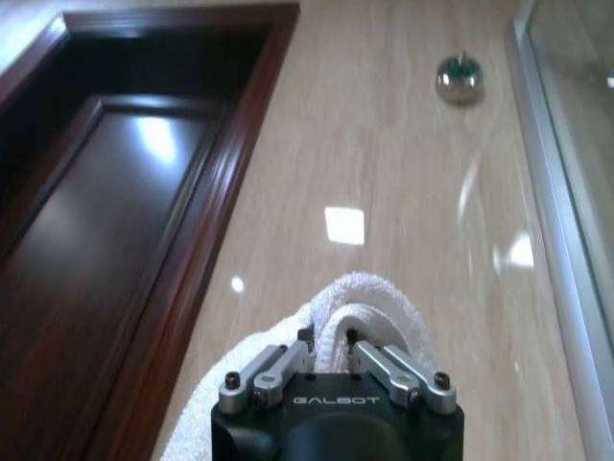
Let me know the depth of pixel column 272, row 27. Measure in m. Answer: 0.830
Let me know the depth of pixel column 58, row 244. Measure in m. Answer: 0.727
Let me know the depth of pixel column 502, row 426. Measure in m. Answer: 0.354
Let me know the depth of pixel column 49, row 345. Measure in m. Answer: 0.604
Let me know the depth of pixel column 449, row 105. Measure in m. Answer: 0.621
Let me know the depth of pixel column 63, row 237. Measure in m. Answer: 0.736
